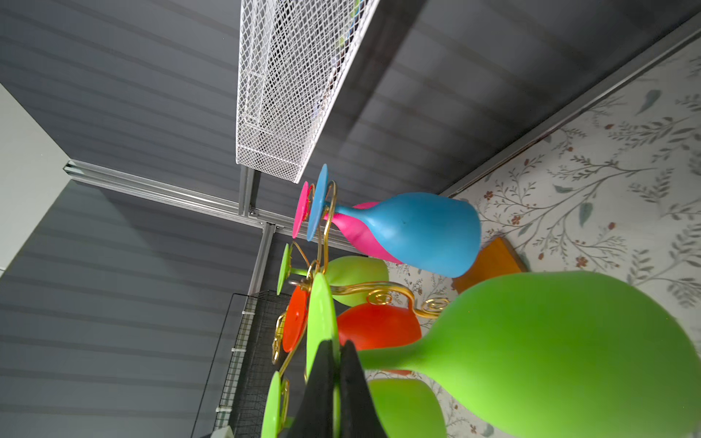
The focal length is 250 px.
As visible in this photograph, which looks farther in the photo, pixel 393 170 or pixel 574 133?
pixel 393 170

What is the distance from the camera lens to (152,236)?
0.708 m

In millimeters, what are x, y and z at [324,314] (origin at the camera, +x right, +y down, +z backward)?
(-7, 40, -107)

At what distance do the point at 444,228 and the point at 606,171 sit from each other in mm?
258

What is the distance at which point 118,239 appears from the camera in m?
0.676

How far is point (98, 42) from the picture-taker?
37.9 cm

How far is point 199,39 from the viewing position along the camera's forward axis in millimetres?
360

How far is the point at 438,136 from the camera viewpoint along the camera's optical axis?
469mm

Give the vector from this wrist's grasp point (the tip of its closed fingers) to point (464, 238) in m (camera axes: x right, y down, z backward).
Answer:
(0.123, -0.029, -0.147)

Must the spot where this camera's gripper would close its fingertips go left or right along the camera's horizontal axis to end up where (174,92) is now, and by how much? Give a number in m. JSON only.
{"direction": "left", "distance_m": 0.300}

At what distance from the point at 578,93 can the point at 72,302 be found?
3.599 feet

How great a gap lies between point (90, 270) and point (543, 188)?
3.294ft

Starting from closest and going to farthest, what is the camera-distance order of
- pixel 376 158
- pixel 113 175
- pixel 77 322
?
pixel 376 158, pixel 77 322, pixel 113 175

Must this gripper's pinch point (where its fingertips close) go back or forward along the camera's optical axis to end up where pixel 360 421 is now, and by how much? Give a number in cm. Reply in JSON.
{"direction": "back", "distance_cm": 3.6}

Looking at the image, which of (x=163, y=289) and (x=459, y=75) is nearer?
(x=459, y=75)

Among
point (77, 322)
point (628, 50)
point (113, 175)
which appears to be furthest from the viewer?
point (113, 175)

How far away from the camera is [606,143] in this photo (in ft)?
1.045

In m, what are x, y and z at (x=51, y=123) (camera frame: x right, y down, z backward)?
(-0.650, -0.191, -0.552)

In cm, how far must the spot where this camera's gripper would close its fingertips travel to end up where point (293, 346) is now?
20.9

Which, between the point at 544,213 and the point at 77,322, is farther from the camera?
the point at 77,322

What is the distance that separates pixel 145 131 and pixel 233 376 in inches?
23.56

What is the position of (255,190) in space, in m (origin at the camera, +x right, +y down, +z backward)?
(-0.245, -0.067, -0.715)

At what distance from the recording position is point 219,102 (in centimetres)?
45.3

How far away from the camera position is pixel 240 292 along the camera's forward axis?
2.424ft

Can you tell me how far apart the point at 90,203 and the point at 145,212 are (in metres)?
0.130

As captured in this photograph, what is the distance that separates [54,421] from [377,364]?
2.682ft

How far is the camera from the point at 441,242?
0.784ft
